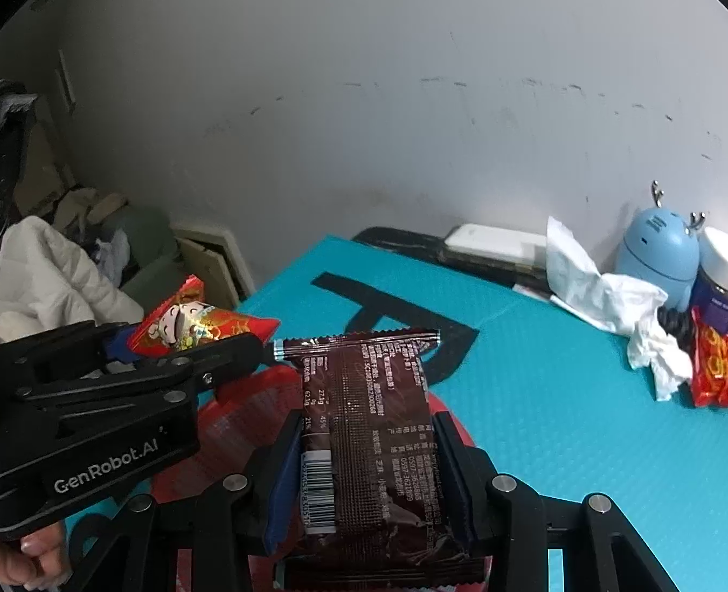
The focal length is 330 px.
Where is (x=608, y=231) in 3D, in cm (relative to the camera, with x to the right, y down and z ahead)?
(25.1, -7.5, 27.1)

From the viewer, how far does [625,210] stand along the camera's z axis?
0.246 metres

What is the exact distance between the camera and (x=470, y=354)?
0.798ft

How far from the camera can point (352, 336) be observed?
0.412 feet

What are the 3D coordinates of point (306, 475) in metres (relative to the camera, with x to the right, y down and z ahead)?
(-0.018, 0.053, 0.088)

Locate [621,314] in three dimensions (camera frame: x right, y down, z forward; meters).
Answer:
(0.209, 0.009, 0.211)

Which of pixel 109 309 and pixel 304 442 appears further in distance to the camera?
pixel 109 309

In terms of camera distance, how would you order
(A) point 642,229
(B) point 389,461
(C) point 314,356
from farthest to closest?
(A) point 642,229 > (C) point 314,356 > (B) point 389,461

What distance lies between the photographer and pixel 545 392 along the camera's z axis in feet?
0.665

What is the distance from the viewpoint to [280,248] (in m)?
0.666

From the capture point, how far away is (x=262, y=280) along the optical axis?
80.2cm

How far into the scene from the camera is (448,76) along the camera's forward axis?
28.3 centimetres

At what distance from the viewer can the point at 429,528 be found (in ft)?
0.247

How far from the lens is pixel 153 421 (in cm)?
6.8

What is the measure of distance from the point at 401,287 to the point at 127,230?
998mm

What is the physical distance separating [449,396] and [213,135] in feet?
2.105

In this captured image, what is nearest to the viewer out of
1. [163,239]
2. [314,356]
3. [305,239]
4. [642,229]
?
[314,356]

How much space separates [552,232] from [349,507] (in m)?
0.263

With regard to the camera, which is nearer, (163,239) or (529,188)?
(529,188)

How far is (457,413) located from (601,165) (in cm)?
26.8

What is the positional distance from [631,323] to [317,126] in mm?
438

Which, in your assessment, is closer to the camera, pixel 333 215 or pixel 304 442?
pixel 304 442

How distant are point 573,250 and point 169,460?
0.297m
